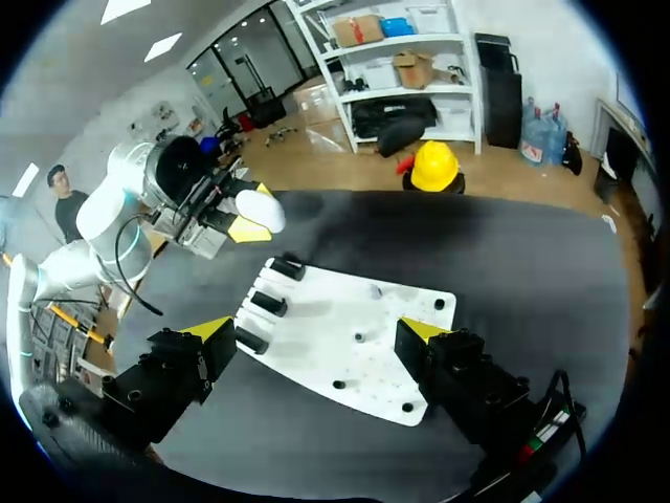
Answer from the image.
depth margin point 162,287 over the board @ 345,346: 23.8 centimeters
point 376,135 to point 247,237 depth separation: 153.7 centimeters
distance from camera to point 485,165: 128.2 centimeters
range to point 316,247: 36.8 centimeters
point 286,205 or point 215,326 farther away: Point 286,205
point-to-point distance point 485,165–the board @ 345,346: 175.5 centimeters
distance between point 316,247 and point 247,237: 16.5 centimeters
